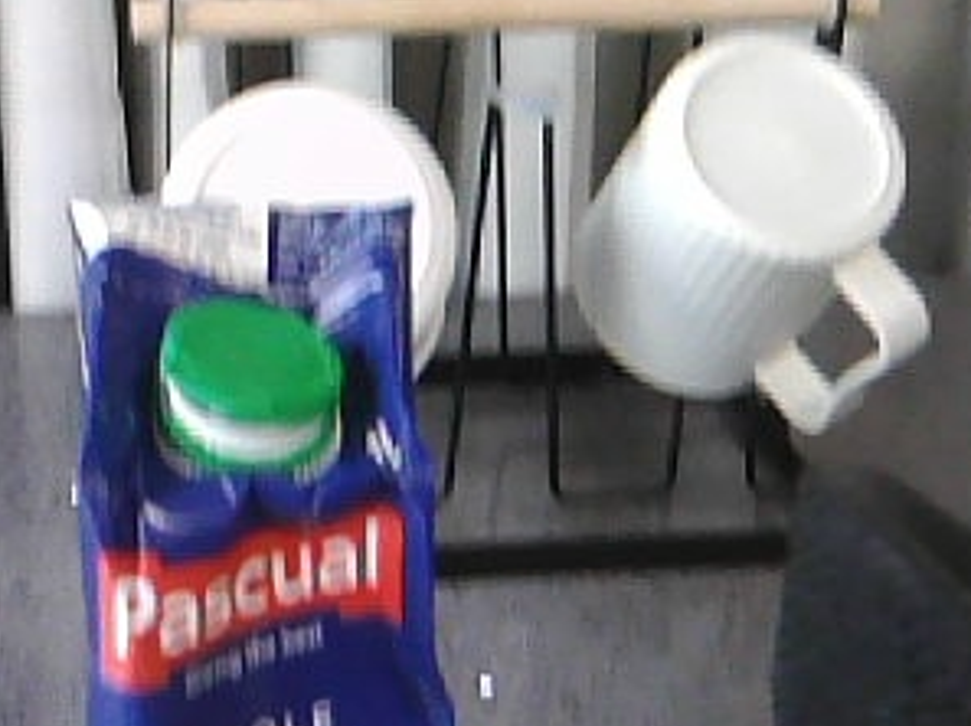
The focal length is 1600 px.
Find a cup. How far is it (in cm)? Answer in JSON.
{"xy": [743, 207], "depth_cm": 46.0}
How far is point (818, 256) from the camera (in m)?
0.456
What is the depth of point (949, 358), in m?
0.678
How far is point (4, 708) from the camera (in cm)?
46.3
